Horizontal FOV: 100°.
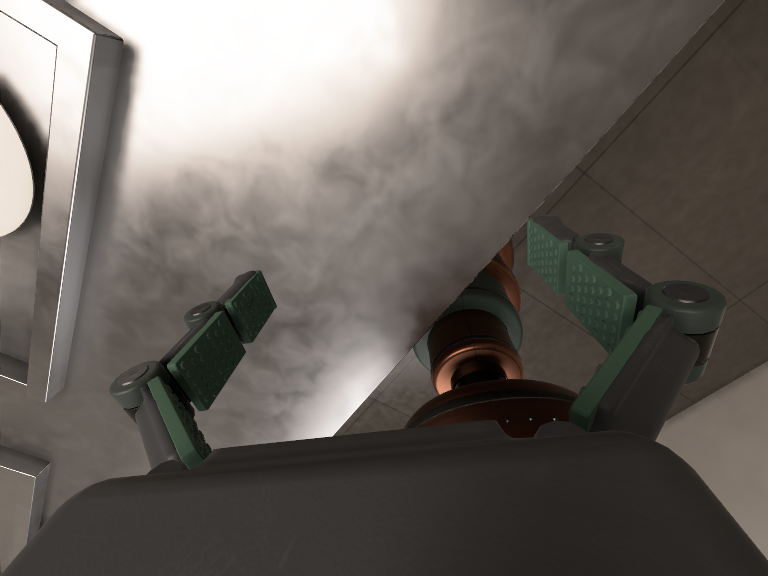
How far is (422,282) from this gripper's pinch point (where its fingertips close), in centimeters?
28.5

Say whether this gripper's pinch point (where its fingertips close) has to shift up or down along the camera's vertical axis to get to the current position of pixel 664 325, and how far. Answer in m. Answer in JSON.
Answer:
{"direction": "down", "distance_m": 0.021}

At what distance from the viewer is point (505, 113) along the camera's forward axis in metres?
0.34

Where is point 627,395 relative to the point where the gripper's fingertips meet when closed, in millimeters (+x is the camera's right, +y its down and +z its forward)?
(47, 34, -103)

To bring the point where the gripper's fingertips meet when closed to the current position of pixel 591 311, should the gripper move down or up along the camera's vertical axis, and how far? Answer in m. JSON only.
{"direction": "down", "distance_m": 0.019}

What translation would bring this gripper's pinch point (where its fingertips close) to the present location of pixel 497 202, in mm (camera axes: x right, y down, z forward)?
(135, -93, 221)

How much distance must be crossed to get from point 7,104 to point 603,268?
59.5 cm

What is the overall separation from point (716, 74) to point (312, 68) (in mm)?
1434

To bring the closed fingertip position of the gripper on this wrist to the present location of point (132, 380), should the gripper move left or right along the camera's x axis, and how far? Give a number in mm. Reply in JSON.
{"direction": "left", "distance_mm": 86}

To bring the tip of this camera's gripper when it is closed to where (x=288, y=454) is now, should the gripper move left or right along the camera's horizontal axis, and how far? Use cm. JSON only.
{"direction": "left", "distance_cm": 2.0}

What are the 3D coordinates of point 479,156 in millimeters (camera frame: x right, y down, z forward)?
(109, -150, 367)

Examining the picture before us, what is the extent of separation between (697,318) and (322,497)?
9.5cm

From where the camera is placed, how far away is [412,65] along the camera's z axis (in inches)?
12.90

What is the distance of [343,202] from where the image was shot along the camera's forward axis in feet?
1.31

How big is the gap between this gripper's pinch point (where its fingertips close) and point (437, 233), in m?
0.26

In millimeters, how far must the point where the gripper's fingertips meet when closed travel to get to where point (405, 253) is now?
263

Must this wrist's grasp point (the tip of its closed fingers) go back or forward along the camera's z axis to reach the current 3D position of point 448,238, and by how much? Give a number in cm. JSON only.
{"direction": "forward", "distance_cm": 24.7}

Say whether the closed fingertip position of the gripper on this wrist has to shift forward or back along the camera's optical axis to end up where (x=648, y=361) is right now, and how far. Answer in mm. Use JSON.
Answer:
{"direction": "back", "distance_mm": 97}

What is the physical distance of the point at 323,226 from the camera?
41.7 cm

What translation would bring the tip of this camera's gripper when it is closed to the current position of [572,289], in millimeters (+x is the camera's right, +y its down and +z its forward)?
(67, 12, -51)
